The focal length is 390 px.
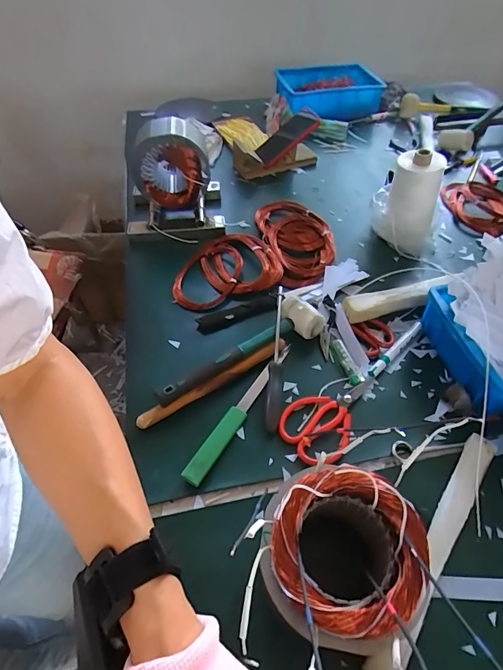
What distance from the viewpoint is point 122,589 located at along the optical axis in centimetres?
21.4

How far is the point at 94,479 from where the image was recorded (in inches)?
9.80

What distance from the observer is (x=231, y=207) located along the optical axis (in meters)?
0.91

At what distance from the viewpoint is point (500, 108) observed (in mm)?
1100

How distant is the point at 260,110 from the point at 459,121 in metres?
0.56

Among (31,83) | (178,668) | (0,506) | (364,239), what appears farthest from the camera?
(31,83)

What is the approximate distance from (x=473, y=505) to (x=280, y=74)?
1092 millimetres

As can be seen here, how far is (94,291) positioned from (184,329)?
2.221ft

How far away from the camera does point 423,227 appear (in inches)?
29.78

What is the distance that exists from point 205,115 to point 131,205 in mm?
426

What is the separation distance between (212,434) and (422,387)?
320 mm

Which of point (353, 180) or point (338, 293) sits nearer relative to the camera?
point (338, 293)

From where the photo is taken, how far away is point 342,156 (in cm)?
102.1

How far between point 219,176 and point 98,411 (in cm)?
80.1

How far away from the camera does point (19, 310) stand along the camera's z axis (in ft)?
0.78

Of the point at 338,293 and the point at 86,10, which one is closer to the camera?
the point at 338,293

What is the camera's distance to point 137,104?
1.30 meters

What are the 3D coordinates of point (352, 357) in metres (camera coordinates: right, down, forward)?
(0.158, 0.036, 0.615)

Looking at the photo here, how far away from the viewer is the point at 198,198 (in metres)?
0.77

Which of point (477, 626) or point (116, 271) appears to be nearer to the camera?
point (477, 626)

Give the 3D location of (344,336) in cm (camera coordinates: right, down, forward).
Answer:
(15.0, 0.3, 63.8)

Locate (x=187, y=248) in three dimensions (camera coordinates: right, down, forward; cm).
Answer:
(-12.6, -16.9, 77.5)

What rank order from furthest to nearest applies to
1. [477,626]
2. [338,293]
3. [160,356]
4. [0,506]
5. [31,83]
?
[31,83] > [338,293] > [160,356] > [477,626] > [0,506]
